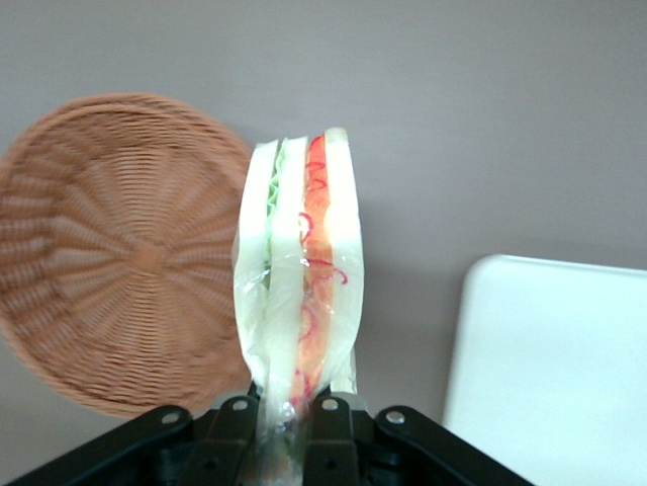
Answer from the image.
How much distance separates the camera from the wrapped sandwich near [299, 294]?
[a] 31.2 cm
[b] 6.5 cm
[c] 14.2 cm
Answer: c
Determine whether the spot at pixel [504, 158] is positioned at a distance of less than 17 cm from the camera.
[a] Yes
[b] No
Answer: b
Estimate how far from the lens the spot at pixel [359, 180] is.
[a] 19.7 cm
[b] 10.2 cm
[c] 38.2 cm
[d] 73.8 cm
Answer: c
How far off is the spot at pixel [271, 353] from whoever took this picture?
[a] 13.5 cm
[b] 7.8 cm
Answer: a
